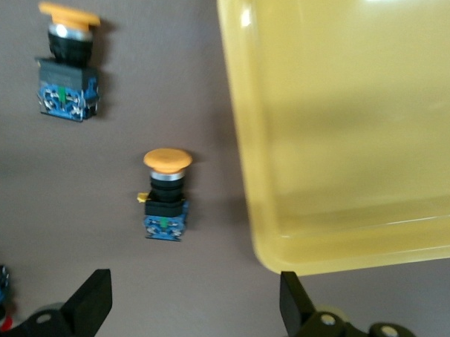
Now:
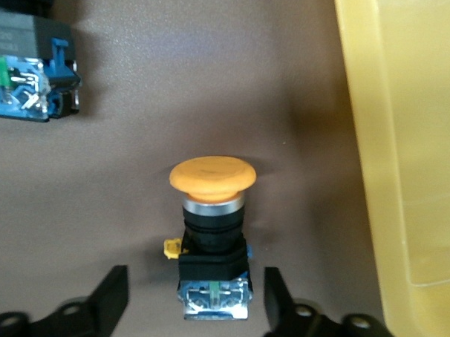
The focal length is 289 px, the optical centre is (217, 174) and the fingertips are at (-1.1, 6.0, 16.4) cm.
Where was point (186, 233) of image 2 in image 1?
[151, 190]
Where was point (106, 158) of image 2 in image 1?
[109, 142]
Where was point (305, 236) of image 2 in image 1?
[221, 200]
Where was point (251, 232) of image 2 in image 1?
[190, 194]
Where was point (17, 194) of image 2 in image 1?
[54, 157]
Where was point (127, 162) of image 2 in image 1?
[121, 146]
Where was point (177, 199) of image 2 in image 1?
[148, 170]
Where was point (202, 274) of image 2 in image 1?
[156, 212]
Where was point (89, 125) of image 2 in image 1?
[102, 122]
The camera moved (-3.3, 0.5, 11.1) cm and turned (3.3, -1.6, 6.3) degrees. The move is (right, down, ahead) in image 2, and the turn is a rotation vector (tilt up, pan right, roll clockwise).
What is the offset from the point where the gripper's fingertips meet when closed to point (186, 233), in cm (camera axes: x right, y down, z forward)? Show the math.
Same point in image 1: (151, 190)
Lens distortion: small
Corrected for the turn = (151, 190) rotated by (-3.3, 1.6, -6.3) degrees = (162, 213)
Shift in x = 162 - 186 = -24 px
Pixels from centre = 162 - 217 = -55 px
Depth = (focal length * move right - pixels from centre * move ahead) / shift = (289 * (-3.3) - (-55) * 11.1) / (-24) = (-953.7 - (-610.5)) / (-24) = -343.2 / (-24) = 14.3 cm
Right of the camera = (x - centre x) * depth / focal length = (186 - 217) * 14.3 / 289 = -1.5 cm
Down from the camera = (y - centre y) * depth / focal length = (233 - 174) * 14.3 / 289 = 2.9 cm
From the fingertips = (right, down, depth) - fingertips = (-1.5, 2.9, 14.3) - (-1.1, 6.0, 16.4) = (-0.4, -3.1, -2.1) cm
Between the fingers? no
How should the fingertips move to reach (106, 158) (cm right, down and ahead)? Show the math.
Same point in image 1: (109, 142)
Lens distortion: small
Corrected for the turn = (109, 142) rotated by (-3.3, 1.6, -6.3) degrees = (117, 170)
Shift in y = 170 - 158 = 12 px
Pixels from centre = 170 - 174 = -4 px
Depth = (focal length * move down - pixels from centre * move ahead) / shift = (289 * 0.5 - (-4) * 11.1) / 12 = (144.5 - (-44.4)) / 12 = 188.9 / 12 = 15.7 cm
Right of the camera = (x - centre x) * depth / focal length = (106 - 217) * 15.7 / 289 = -6.0 cm
Down from the camera = (y - centre y) * depth / focal length = (158 - 174) * 15.7 / 289 = -0.9 cm
From the fingertips = (right, down, depth) - fingertips = (-6.0, -0.9, 15.7) - (-1.1, 6.0, 16.4) = (-4.9, -6.9, -0.7) cm
Between the fingers? no
